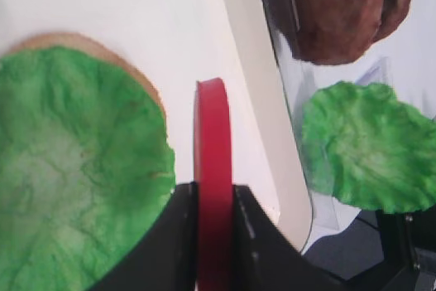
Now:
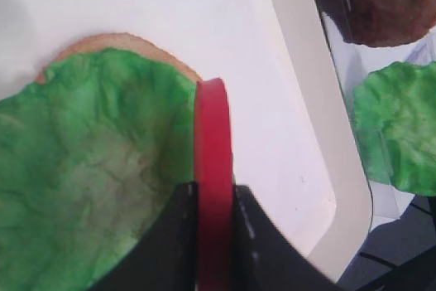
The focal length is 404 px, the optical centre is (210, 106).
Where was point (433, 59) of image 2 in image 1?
[382, 81]
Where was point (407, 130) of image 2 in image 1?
[349, 146]
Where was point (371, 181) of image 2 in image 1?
[315, 193]
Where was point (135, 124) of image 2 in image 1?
[80, 119]
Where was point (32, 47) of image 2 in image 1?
out of view
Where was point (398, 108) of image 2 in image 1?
[342, 124]
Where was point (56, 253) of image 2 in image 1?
out of view
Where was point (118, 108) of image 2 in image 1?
[64, 102]
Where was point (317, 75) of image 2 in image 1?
[266, 88]
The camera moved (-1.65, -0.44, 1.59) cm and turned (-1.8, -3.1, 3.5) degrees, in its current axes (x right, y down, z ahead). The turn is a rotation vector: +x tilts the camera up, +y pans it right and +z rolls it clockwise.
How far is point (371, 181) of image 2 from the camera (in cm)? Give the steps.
In image 1: (315, 193)
Lens distortion: small
Corrected for the turn = (315, 193) rotated by (1.8, 3.1, -3.5) degrees = (343, 174)
Disparity in x = 343 − 371 = -28 px
Pixels from centre = 343 − 210 = 133 px
Depth = (focal length × move right − pixels from centre × move ahead) / disparity = (404 × (-1.65) − 133 × 1.59) / (-28) = (-666.6 − 211.47) / (-28) = -878.07 / (-28) = 31.4 cm
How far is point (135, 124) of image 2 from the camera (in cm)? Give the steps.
In image 1: (80, 119)
Lens distortion: small
Corrected for the turn = (80, 119) rotated by (1.8, 3.1, -3.5) degrees = (104, 113)
Disparity in x = 104 − 135 = -31 px
Pixels from centre = 104 − 210 = -106 px
Depth = (focal length × move right − pixels from centre × move ahead) / disparity = (404 × (-1.65) − (-106) × 1.59) / (-31) = (-666.6 − (-168.54)) / (-31) = -498.06 / (-31) = 16.1 cm
